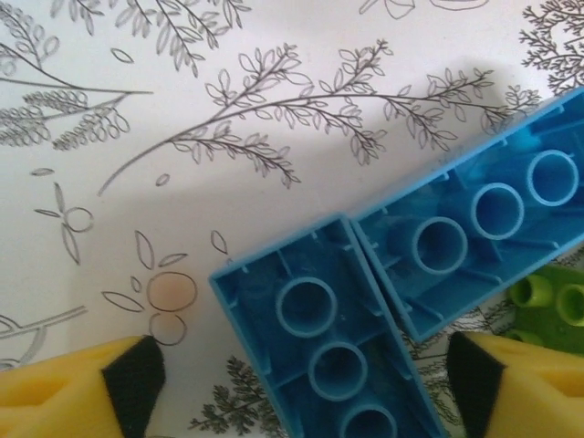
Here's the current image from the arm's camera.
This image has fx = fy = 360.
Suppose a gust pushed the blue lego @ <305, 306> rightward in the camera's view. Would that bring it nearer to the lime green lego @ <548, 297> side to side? Yes
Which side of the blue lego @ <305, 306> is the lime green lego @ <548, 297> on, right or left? Right
